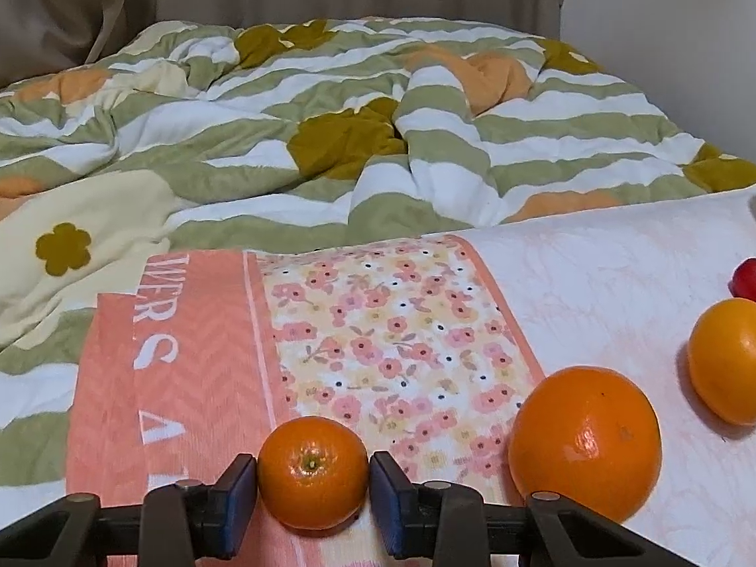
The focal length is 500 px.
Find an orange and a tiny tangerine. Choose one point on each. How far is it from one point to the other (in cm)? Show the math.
Orange: at (586, 441), depth ≈ 13.5 cm
Tiny tangerine: at (310, 462), depth ≈ 14.3 cm
Offset across the image ≈ 8.5 cm
Depth offset = 14.3 - 13.5 = 0.8 cm
Straight-line distance = sqrt(offset across the image^2 + depth offset^2) = sqrt(8.5^2 + 0.8^2) = 8.5 cm
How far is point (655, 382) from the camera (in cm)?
19.1
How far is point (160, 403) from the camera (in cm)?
18.5
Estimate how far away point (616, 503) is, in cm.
13.3
